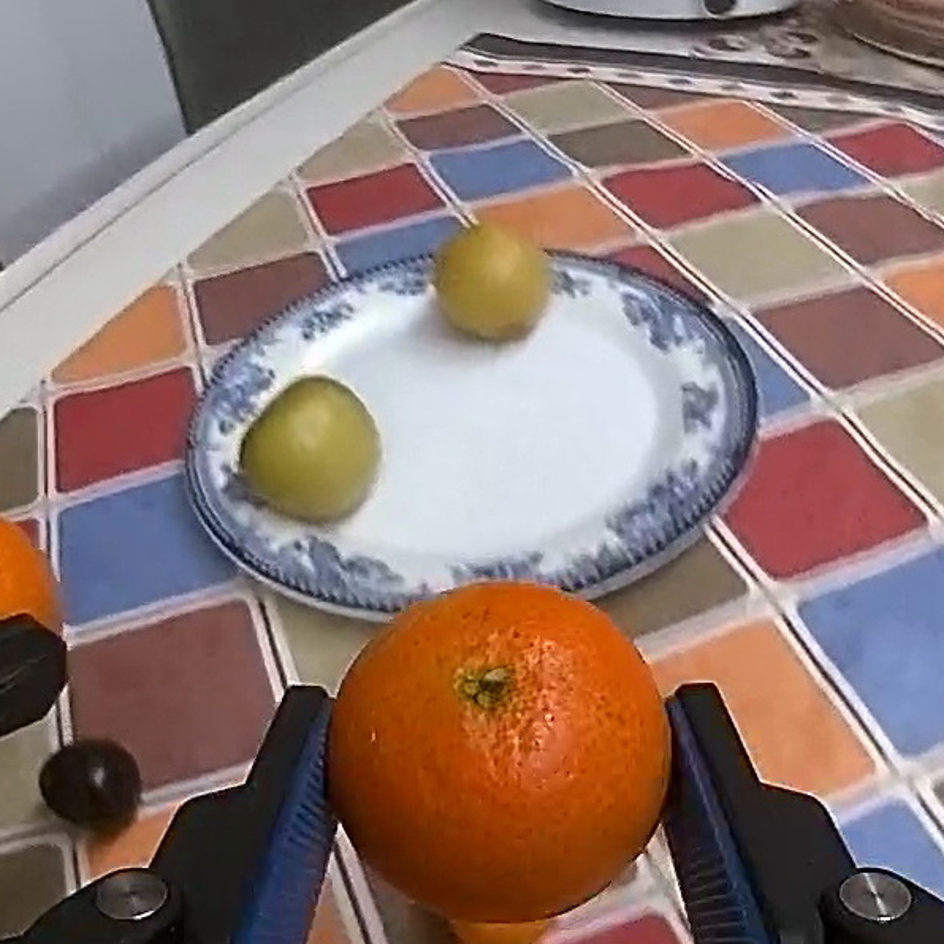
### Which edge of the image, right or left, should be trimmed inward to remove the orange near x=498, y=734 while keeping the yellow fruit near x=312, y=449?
right

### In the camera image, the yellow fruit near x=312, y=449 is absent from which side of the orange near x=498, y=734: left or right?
right

